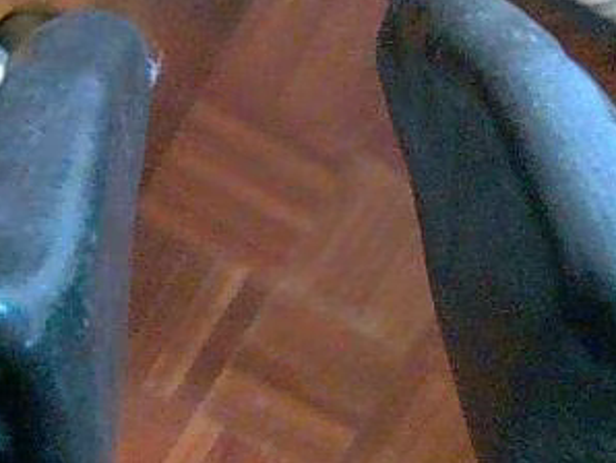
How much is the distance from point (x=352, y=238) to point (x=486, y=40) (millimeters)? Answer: ~671 mm
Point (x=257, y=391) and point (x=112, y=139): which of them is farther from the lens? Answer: Point (x=257, y=391), I'd say.
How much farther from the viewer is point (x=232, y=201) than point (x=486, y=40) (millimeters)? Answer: Close to 646 mm.
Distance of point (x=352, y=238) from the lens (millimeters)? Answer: Looks like 745 mm.
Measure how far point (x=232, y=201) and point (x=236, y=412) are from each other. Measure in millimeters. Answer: Somewhere around 206 mm.
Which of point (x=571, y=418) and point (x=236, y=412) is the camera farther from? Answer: Probably point (x=236, y=412).
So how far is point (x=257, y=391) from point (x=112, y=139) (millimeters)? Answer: About 734 mm, straight-line.
